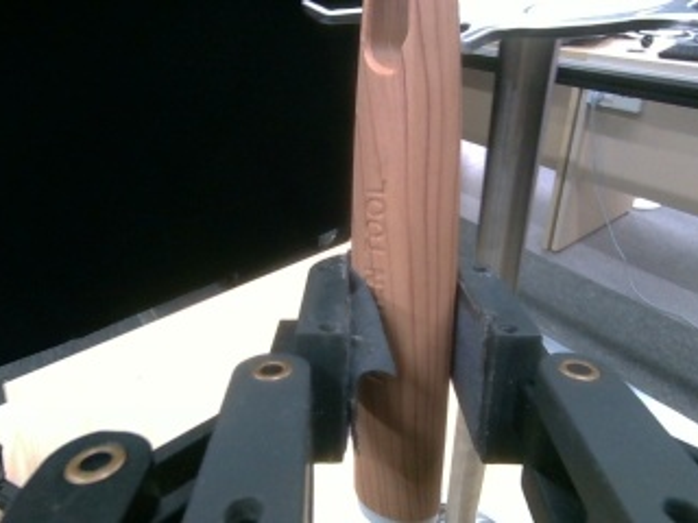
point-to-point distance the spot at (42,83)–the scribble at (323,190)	Can't see any scribble
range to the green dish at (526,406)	Not in the image
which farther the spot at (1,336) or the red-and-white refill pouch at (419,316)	No red-and-white refill pouch visible
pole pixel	(513,164)
